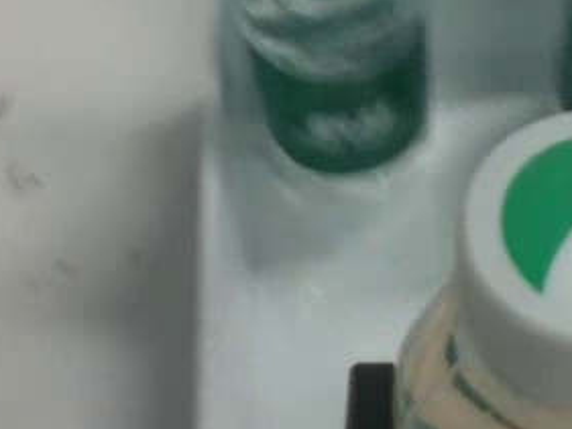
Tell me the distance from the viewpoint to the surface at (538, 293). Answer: 0.130 m.
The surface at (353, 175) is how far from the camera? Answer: 0.438 m.
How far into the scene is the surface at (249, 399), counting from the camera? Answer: 0.423 m.
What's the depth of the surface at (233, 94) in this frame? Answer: 0.436 m.
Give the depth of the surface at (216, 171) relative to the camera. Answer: 0.394 m.
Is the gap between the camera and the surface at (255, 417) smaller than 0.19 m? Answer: No.
